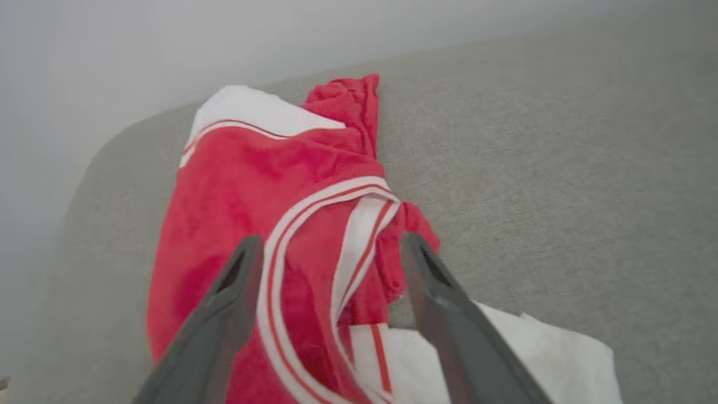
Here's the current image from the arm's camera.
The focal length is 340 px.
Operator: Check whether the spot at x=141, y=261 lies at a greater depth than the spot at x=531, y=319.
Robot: Yes
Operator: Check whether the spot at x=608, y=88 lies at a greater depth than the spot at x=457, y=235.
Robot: Yes
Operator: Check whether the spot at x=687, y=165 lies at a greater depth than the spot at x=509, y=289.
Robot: Yes
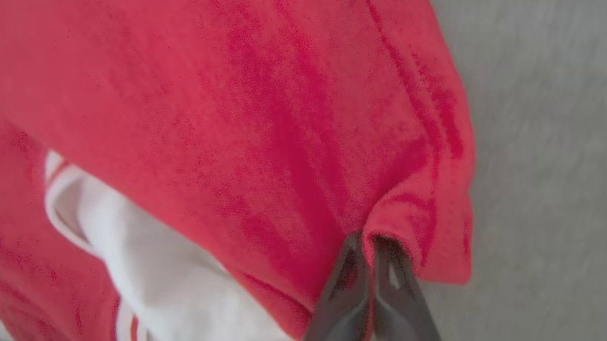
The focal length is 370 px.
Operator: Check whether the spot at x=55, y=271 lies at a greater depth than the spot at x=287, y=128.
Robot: Yes
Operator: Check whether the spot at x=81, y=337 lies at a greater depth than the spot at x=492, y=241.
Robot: Yes
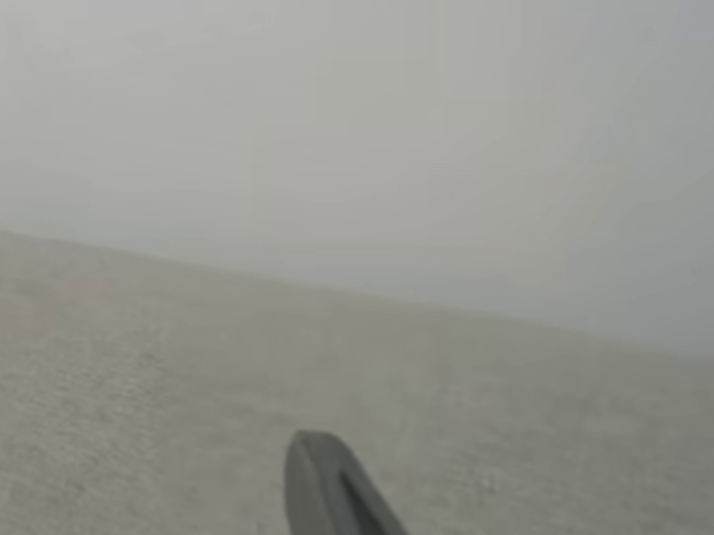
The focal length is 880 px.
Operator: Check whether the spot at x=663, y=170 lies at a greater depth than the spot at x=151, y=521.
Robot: Yes
